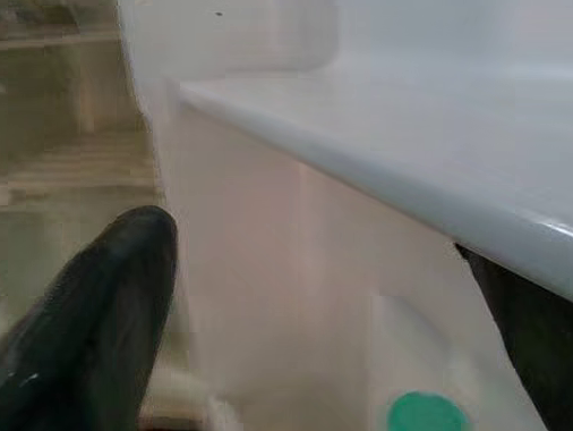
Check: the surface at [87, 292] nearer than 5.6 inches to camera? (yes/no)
Yes

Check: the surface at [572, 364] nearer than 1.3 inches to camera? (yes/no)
No

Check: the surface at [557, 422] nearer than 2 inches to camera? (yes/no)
No

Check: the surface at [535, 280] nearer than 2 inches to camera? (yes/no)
No

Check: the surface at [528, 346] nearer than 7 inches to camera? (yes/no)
Yes

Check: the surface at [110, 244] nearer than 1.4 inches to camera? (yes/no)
No

